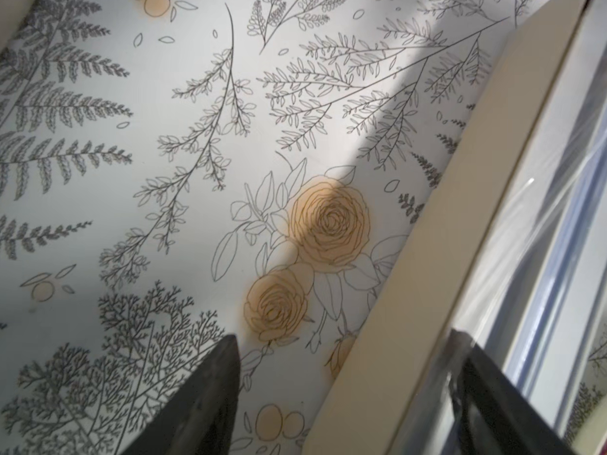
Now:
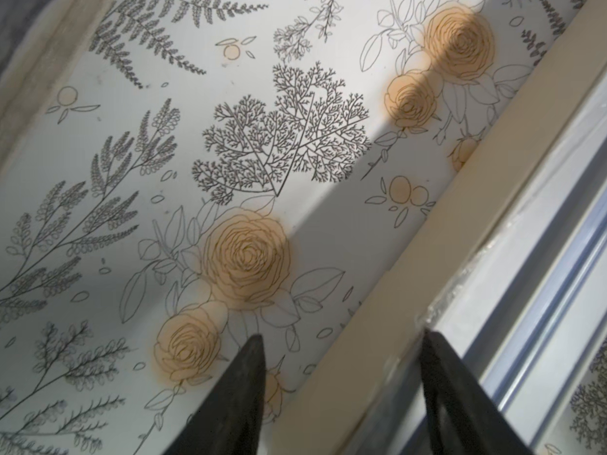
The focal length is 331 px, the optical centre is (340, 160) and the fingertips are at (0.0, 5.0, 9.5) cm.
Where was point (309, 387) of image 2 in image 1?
out of view
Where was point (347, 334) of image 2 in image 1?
out of view
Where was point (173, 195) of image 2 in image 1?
out of view
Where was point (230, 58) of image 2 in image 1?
[40, 299]
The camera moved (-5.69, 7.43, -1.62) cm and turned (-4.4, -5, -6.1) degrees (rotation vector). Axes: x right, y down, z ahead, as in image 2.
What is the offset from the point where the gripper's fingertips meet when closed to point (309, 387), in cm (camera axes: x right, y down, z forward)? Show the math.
Same point in image 1: out of view, so can't triangulate
Depth by eye ≈ 14.2 cm
Right of the camera ≈ -1.3 cm
Down from the camera ≈ 9.1 cm
Offset = (right, down, depth) - fingertips = (-1.3, 9.1, 14.2) - (0.0, 5.0, 9.5) = (-1.3, 4.1, 4.7) cm
Between the fingers? no
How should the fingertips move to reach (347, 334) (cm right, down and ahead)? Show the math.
Same point in image 1: out of view, so can't triangulate
Depth by eye ≈ 14.6 cm
Right of the camera ≈ 0.3 cm
Down from the camera ≈ 7.2 cm
Offset = (right, down, depth) - fingertips = (0.3, 7.2, 14.6) - (0.0, 5.0, 9.5) = (0.3, 2.2, 5.1) cm
Between the fingers? no
